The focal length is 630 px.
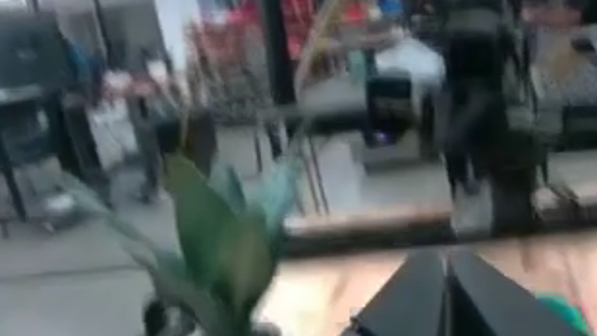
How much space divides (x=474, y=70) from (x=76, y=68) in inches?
179.74

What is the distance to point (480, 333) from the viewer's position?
0.08 meters

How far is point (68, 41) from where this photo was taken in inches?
182.49

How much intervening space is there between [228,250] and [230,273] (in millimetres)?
21

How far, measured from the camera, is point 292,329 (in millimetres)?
703

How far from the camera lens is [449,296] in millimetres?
86

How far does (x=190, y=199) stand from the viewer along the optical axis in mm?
473

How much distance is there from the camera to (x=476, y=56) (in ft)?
1.67

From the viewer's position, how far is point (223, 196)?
0.47 meters

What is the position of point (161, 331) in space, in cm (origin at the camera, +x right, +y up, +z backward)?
(-15.0, -18.3, -73.0)

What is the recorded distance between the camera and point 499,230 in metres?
0.81

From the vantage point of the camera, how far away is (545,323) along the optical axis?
0.237 ft

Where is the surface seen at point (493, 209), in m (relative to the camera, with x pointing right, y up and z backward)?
(0.257, -0.055, -0.797)

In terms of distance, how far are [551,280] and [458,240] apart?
0.17 meters

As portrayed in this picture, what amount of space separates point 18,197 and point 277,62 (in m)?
3.81

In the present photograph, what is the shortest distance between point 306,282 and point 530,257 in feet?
0.93

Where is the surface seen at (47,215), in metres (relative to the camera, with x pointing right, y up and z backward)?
(-1.609, -0.308, -4.328)
